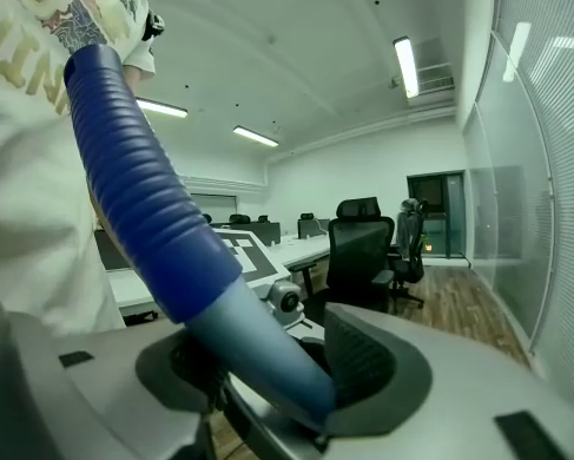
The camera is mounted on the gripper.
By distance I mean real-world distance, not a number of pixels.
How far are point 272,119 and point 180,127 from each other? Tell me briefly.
Somewhere around 230 cm.
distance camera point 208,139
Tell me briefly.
Close to 411 cm.
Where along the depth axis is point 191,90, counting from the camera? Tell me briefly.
Close to 255 cm.
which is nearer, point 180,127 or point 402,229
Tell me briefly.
Point 402,229, I think.
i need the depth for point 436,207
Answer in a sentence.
I'd estimate 319 cm.
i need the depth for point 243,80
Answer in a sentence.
The depth is 257 cm.
